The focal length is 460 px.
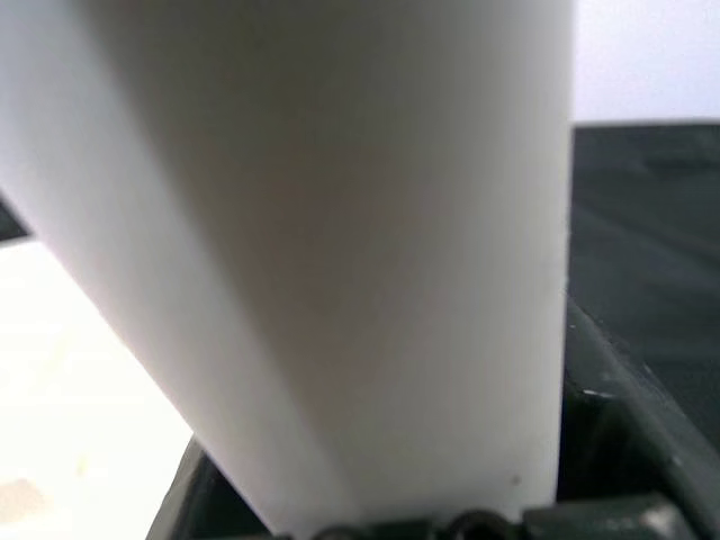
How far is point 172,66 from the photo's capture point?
0.122 feet

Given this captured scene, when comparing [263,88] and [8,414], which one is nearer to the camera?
[263,88]

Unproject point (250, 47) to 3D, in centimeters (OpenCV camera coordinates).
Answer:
(-0.9, -1.8, 3.7)

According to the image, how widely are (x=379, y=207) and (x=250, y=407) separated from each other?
0.031 metres

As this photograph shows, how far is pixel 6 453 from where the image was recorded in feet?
0.677

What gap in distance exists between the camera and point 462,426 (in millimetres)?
60

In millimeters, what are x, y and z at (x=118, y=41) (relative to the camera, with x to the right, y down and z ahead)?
(-19, -18, 36)

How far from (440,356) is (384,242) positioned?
0.66 inches

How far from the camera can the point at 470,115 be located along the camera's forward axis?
4.3cm

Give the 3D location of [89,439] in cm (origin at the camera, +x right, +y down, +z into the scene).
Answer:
(-13.0, 8.2, 21.5)

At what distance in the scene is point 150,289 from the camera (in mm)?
49

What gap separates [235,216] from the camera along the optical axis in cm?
4.4

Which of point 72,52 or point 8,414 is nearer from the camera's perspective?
point 72,52

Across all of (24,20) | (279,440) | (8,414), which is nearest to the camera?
(24,20)

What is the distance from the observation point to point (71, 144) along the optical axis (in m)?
0.040

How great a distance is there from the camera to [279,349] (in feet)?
0.170

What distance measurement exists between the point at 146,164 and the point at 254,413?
0.034 metres

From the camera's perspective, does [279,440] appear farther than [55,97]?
Yes

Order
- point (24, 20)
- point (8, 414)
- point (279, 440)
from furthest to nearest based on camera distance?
point (8, 414) → point (279, 440) → point (24, 20)

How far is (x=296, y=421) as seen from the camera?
5.8 centimetres

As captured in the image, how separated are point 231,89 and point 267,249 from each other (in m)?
0.015
